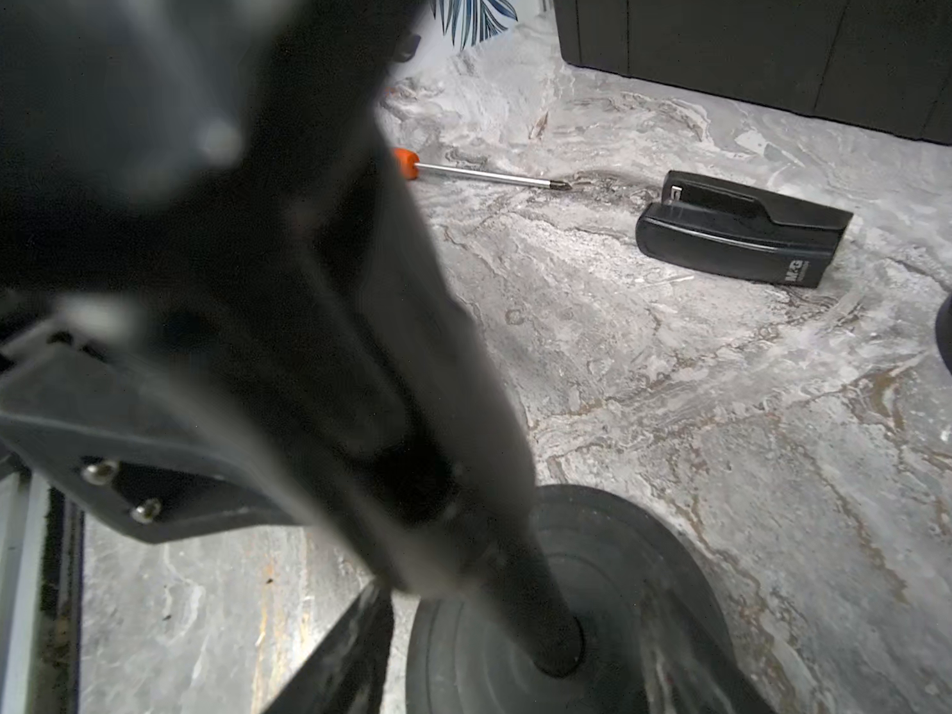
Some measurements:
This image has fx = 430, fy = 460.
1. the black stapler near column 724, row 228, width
0.050 meters
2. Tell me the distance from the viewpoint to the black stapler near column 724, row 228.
0.237 meters
